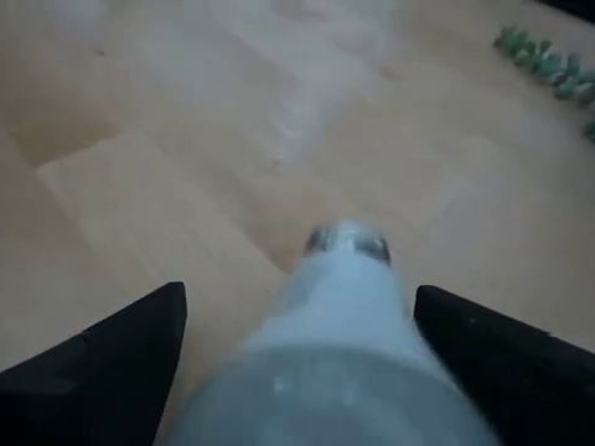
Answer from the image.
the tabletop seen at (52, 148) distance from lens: 15cm
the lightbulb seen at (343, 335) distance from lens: 7cm
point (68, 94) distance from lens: 17cm
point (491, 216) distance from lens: 16cm
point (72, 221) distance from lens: 13cm
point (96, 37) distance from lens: 20cm
